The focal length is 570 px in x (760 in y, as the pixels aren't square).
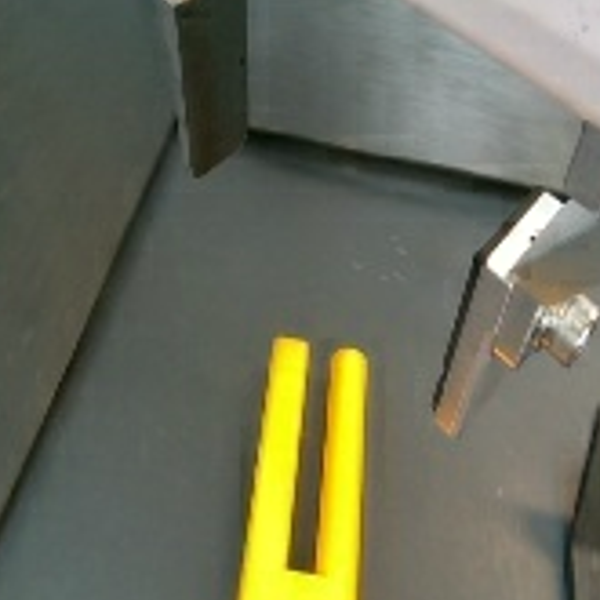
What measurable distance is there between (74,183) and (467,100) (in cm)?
19.7

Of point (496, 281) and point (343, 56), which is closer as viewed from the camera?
point (496, 281)

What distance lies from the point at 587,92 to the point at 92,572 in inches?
7.58

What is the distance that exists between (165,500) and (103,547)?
26 mm

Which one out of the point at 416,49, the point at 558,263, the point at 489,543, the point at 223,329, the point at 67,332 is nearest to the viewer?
the point at 558,263

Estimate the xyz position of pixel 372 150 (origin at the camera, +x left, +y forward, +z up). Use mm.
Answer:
(-39, 310, 59)

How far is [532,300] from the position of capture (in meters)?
0.10

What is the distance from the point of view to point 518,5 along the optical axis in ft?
0.23

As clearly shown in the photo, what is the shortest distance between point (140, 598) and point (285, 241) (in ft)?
0.48

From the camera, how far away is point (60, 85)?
262 millimetres

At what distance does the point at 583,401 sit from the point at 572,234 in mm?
174

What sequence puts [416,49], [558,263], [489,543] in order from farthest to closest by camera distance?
1. [416,49]
2. [489,543]
3. [558,263]

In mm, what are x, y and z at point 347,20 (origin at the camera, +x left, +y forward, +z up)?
(-25, 310, 109)

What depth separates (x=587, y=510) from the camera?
0.665 ft

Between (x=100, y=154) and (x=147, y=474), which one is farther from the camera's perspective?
(x=100, y=154)

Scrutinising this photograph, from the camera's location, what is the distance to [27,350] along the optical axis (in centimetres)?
22.2

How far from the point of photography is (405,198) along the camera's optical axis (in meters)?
0.31

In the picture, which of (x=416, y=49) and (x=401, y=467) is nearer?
(x=401, y=467)

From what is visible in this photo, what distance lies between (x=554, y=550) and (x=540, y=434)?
3.9 centimetres

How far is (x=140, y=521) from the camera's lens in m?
0.21

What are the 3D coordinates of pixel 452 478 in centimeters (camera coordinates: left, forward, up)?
(-6.1, 22.4, -5.3)

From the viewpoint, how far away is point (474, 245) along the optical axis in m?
0.29

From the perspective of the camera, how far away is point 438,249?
290mm
